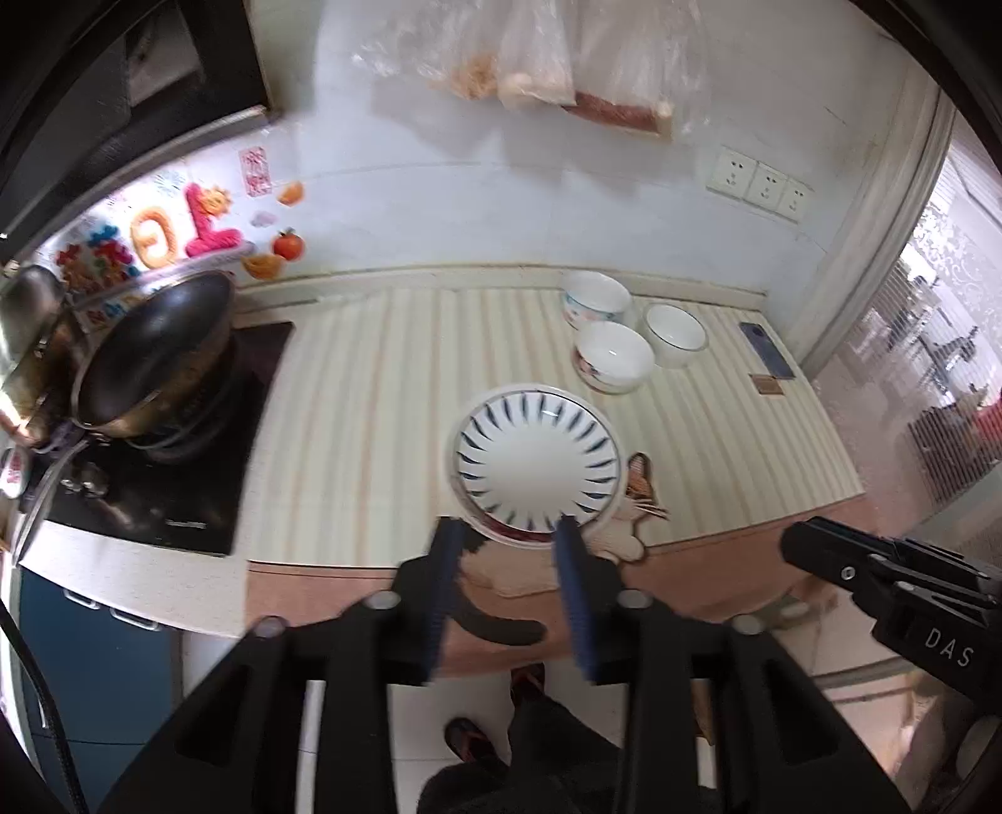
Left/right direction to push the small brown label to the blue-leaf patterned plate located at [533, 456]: left.
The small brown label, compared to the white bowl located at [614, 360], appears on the right side in the image.
